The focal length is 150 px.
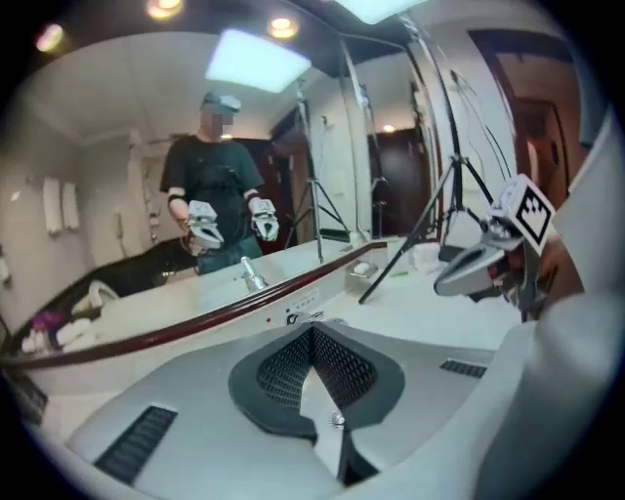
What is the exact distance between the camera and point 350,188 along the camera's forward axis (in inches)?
35.08

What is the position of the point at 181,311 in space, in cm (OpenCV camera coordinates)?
(-45.6, 22.3, 39.7)

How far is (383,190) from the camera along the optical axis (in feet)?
2.525

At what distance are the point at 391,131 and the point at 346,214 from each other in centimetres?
58.2

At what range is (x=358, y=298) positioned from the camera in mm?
453

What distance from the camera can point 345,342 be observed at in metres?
0.074

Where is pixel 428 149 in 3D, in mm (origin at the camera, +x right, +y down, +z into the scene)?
(626, -522, 565)

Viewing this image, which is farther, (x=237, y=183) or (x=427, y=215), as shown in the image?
(x=237, y=183)

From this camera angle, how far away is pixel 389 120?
2.055 feet

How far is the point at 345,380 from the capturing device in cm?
6.7

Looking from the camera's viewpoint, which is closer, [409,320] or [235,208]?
[409,320]

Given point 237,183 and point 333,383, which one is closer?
point 333,383

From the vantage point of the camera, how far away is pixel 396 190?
2.390ft

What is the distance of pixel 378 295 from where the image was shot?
0.454 metres

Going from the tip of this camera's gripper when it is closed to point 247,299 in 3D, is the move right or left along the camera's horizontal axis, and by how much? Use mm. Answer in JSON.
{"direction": "left", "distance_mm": 136}

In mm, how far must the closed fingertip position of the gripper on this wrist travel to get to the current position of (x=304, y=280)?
258

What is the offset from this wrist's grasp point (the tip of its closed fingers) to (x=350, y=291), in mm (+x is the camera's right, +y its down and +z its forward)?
(133, 99, 385)

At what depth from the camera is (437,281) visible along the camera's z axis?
166 millimetres

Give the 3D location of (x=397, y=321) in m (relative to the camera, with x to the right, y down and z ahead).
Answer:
(0.235, 0.197, 0.335)

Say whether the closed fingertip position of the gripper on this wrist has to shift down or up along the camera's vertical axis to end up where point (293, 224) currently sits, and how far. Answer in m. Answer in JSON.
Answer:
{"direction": "up", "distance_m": 0.201}

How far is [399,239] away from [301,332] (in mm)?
617

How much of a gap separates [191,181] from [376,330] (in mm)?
962

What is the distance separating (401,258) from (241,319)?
599mm

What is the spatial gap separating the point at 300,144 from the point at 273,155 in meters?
0.387

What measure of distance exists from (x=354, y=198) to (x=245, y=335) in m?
0.902

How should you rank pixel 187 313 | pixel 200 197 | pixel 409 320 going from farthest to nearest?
pixel 200 197, pixel 187 313, pixel 409 320

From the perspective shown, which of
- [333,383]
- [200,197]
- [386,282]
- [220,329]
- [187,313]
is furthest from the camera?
[200,197]
